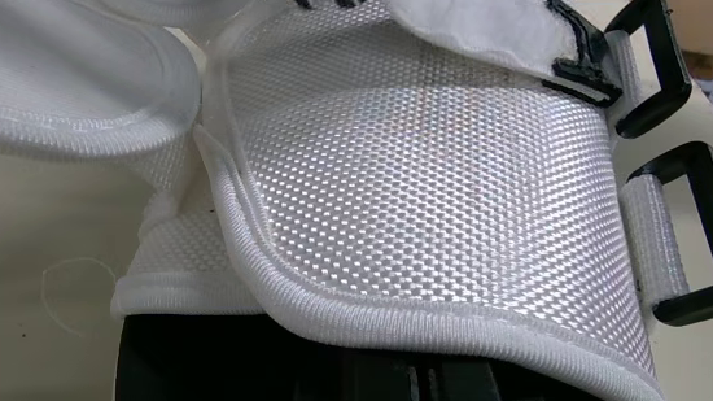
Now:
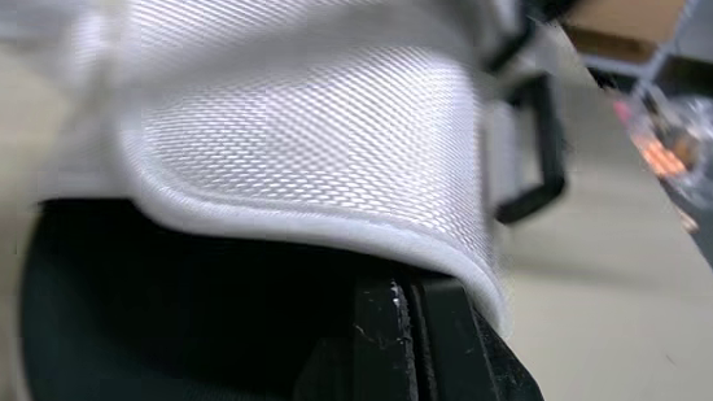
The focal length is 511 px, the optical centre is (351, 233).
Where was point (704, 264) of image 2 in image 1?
out of view
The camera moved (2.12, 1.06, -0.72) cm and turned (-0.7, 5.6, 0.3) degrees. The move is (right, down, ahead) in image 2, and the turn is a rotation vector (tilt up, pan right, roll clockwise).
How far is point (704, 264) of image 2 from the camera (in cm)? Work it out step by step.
Same point in image 1: out of view, so can't triangulate
Depth ≈ 16.7 cm
